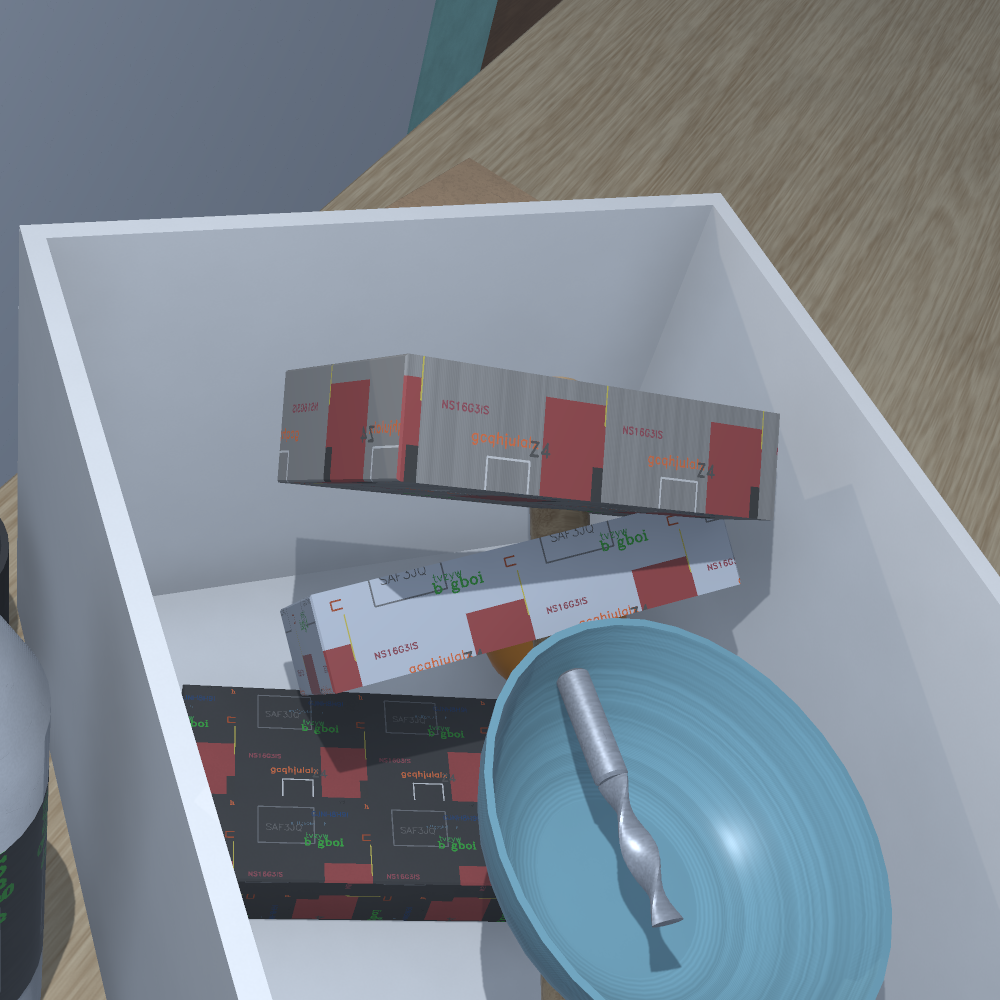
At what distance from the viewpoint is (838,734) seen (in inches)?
24.95

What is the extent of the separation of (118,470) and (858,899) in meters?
0.348

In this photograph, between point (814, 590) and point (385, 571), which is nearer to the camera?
point (814, 590)

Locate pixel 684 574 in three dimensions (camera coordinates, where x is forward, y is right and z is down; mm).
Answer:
(615, 74, 30)

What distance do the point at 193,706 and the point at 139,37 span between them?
799 mm

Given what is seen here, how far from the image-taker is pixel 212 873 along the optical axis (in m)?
0.399

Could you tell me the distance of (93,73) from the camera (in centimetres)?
123.8

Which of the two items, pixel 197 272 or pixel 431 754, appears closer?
pixel 197 272

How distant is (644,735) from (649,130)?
64.9 centimetres

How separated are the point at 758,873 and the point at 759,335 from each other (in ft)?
0.730

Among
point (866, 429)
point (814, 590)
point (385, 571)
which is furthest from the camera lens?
point (385, 571)

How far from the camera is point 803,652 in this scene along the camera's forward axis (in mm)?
649

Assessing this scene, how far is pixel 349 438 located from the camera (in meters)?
0.524

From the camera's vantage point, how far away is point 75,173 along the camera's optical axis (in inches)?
50.65

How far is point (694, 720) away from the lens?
59.3cm

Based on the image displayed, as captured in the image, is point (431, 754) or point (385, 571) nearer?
point (431, 754)

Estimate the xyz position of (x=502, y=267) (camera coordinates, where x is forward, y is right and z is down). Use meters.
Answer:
(0.652, 0.001, -0.099)

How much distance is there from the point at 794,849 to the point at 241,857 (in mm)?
216

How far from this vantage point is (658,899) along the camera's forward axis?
0.512 metres

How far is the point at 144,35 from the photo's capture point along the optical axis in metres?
1.281

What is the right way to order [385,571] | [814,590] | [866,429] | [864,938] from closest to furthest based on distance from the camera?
[864,938], [866,429], [814,590], [385,571]

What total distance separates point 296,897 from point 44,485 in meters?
0.192

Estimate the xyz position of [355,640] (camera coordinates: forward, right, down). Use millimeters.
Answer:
(576, -54, 53)
